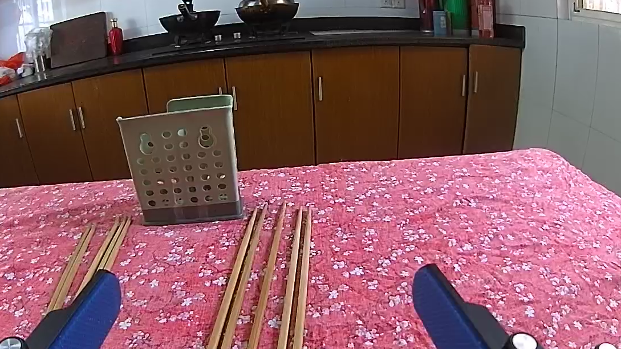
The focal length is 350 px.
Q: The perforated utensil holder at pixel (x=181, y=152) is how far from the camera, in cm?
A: 39.8 cm.
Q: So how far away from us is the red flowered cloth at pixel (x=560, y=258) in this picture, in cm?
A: 28.2 cm.
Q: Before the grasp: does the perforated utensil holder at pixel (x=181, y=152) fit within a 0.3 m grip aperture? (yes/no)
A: Yes.
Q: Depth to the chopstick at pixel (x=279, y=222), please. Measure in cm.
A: 41.4 cm.
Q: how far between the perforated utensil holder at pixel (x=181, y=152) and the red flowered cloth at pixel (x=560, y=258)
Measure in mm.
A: 459 mm.
